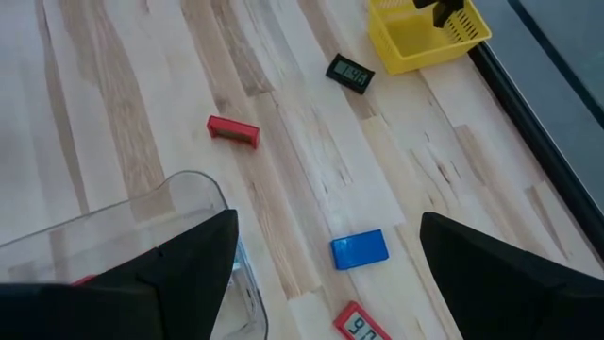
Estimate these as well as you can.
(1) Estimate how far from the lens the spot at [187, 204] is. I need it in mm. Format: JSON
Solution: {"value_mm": 369}
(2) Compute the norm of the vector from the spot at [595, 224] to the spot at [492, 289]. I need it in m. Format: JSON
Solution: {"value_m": 0.491}
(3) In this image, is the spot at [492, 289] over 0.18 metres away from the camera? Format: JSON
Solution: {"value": false}
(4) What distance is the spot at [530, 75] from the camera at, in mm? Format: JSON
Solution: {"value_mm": 1785}
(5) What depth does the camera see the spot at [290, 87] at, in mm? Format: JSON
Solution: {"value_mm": 436}
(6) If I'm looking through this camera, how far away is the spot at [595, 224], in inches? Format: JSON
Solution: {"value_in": 16.1}
